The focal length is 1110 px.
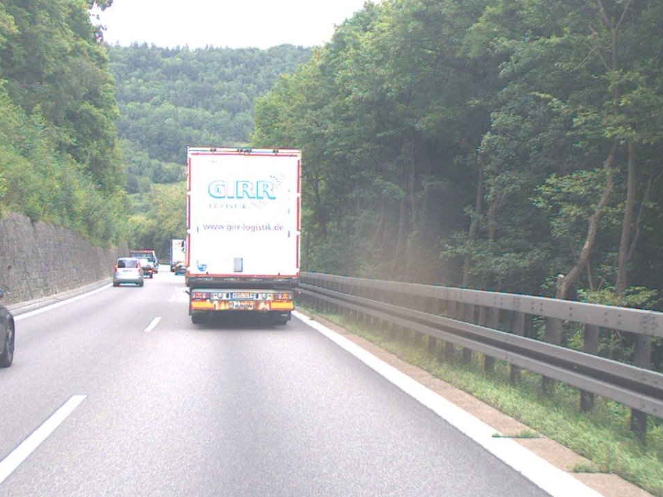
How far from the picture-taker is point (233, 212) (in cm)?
2412

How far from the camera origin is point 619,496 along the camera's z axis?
298 inches

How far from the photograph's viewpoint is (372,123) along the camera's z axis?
46.2 metres

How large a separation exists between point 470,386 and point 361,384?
1474mm

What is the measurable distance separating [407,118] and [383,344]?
20222mm

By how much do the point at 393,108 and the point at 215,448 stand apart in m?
32.5

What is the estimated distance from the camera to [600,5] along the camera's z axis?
22.1 metres

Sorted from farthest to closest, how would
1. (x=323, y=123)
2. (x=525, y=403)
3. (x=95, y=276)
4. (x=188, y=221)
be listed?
1. (x=95, y=276)
2. (x=323, y=123)
3. (x=188, y=221)
4. (x=525, y=403)

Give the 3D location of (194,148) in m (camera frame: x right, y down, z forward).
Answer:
(-2.98, -2.07, 24.08)

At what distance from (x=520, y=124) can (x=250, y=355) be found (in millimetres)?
12190

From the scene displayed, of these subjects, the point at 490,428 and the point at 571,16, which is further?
the point at 571,16

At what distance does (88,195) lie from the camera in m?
65.8

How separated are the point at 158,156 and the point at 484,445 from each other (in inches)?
617

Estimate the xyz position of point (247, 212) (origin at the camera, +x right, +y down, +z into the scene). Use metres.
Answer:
(-1.83, -0.75, 24.17)

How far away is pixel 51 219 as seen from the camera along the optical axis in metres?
51.1

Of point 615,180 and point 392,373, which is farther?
point 615,180

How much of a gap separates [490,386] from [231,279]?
1141 centimetres

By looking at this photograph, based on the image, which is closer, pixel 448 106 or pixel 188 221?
pixel 188 221

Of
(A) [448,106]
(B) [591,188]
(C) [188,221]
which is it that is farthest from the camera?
(A) [448,106]

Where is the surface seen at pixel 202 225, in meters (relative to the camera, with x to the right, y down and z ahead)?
(-2.82, -0.47, 24.06)

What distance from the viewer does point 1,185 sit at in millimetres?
35491

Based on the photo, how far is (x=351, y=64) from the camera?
44885 mm

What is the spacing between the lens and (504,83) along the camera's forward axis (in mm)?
28906
